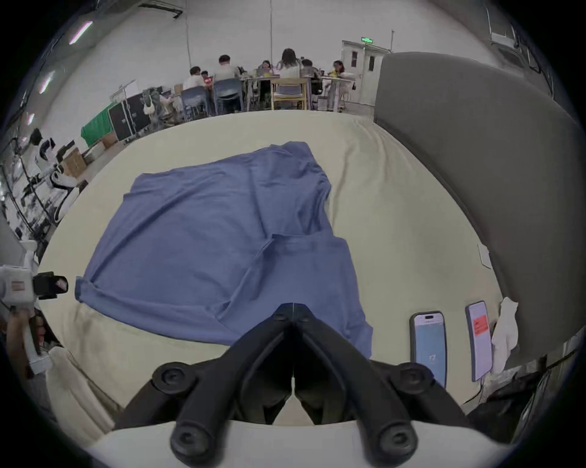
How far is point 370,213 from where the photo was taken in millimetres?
365

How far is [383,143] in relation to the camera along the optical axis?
25.62 inches

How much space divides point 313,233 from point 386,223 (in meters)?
0.170

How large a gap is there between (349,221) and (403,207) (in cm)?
17.2

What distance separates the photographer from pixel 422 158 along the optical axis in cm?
56.6

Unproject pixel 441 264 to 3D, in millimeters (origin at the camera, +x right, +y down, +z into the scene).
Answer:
(319, 64, 279)

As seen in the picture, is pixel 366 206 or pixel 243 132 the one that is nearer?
pixel 366 206

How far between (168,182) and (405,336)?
708 mm

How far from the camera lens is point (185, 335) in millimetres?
202

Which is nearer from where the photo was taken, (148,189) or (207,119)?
(148,189)

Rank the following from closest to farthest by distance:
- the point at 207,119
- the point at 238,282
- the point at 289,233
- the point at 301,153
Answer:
the point at 238,282 < the point at 289,233 < the point at 301,153 < the point at 207,119

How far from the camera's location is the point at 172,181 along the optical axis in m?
0.453

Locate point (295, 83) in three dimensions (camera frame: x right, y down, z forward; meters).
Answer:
(0.044, -2.194, 1.895)

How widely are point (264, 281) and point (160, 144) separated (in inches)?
42.44

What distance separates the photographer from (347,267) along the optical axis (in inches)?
10.84

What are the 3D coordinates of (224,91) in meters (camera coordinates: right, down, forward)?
(-1.106, -2.325, 2.051)

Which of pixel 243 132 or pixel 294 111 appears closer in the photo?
pixel 243 132

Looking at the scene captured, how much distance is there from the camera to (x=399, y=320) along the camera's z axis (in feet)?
0.729

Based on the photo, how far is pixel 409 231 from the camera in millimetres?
334

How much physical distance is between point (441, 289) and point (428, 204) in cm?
26.2

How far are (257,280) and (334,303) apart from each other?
0.397 feet

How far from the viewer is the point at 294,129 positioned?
2.307 feet

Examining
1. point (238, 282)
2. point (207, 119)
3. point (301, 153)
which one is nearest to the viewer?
point (238, 282)
